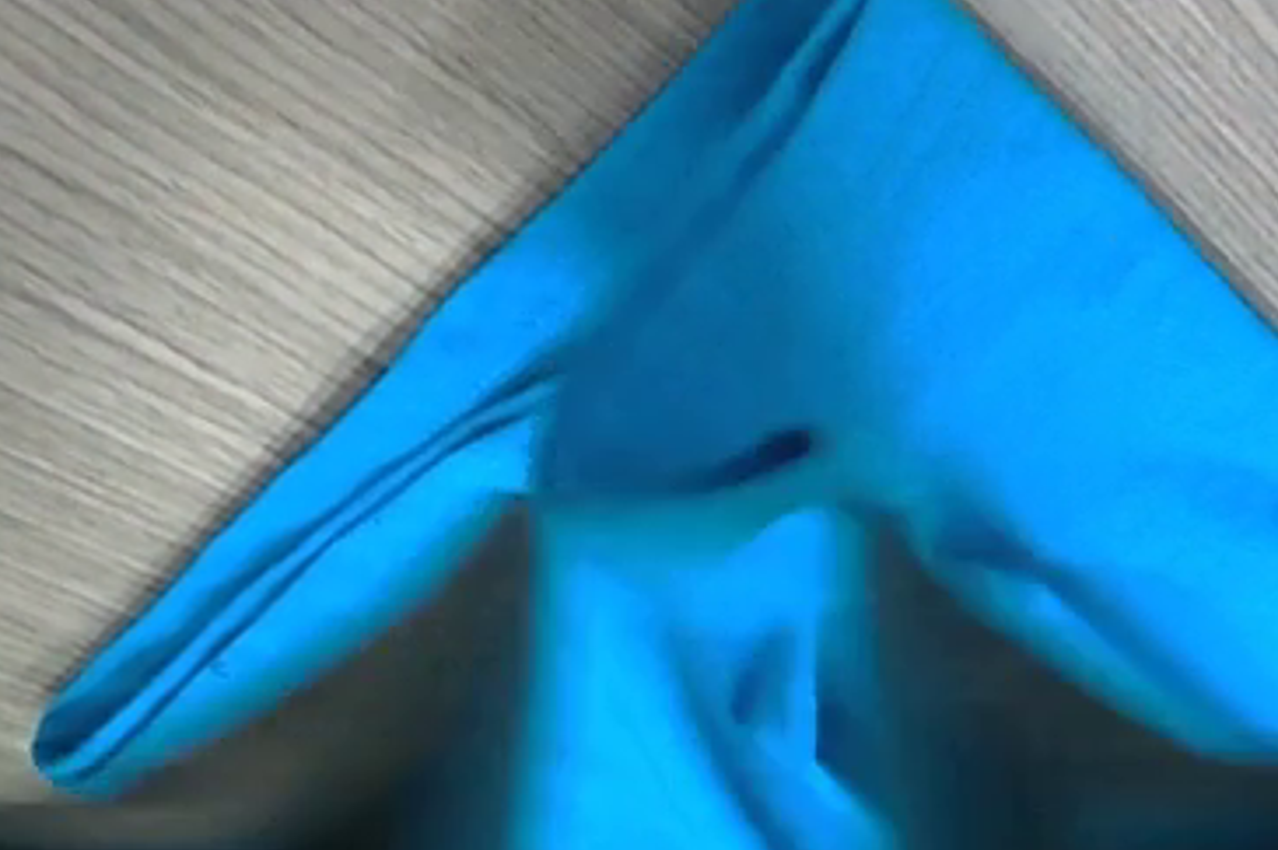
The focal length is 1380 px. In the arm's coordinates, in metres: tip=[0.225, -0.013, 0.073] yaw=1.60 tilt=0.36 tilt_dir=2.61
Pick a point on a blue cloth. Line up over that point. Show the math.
Blue cloth: pixel (852, 274)
Where the gripper would land: (618, 259)
Error right in the picture ≈ 0.035 m
Error up in the picture ≈ -0.006 m
Picture right, in the arm's axes = (cos(yaw), sin(yaw)) = (cos(1.60), sin(1.60)) = (-0.029, 1.000)
Picture up, in the arm's axes = (-sin(yaw), cos(yaw)) = (-1.000, -0.029)
Move = error right · picture right + error up · picture up = 0.035 · (-0.029, 1.000) + (-0.006) · (-1.000, -0.029) = (0.005, 0.035) m
Goal = tip + move = (0.225, -0.013) + (0.005, 0.035) = (0.230, 0.022) m
Length of the move = √(0.005² + 0.035²) = 0.035 m
Already lined up (within 0.02 m)? 0.035 ≥ 0.02, so no
